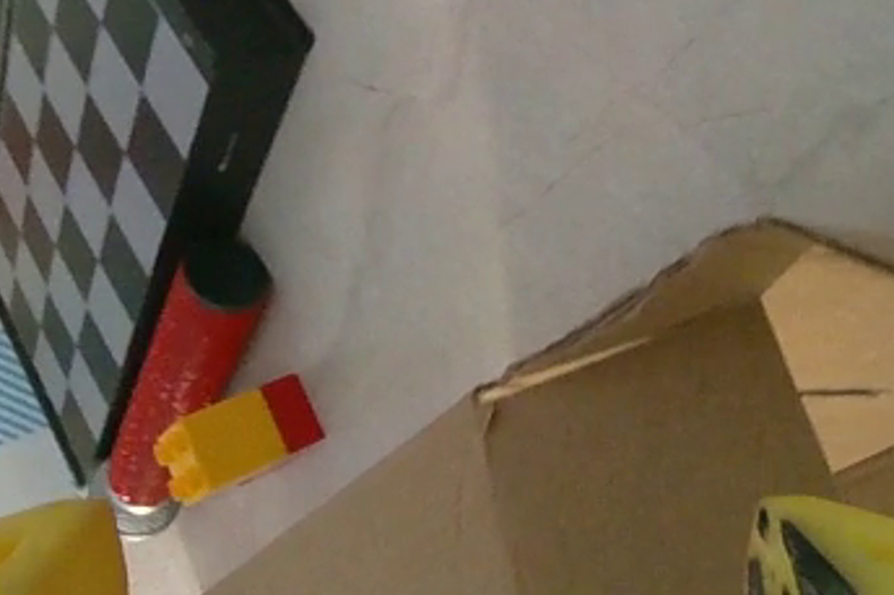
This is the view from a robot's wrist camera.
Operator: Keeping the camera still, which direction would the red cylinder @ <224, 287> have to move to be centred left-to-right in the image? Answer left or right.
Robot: Right.
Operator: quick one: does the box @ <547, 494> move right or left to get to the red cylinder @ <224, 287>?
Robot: Left.
